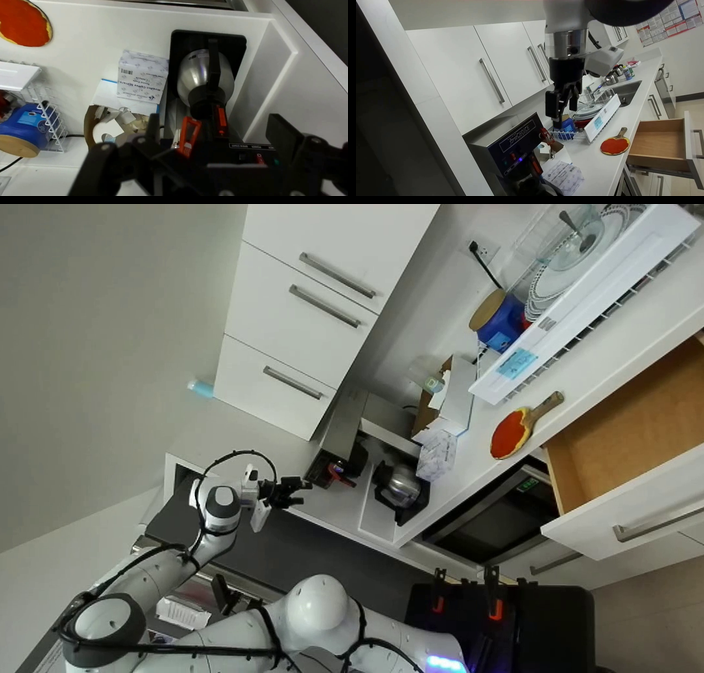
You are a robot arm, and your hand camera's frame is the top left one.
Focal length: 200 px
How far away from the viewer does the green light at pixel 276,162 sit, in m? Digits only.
0.313
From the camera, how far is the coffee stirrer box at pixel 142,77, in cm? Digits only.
59.5
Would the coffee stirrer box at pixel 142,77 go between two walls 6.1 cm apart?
No.
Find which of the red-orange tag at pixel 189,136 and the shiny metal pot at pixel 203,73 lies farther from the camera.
shiny metal pot
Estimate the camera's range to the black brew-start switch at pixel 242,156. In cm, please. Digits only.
31.2
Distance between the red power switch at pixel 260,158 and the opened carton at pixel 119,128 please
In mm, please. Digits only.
526
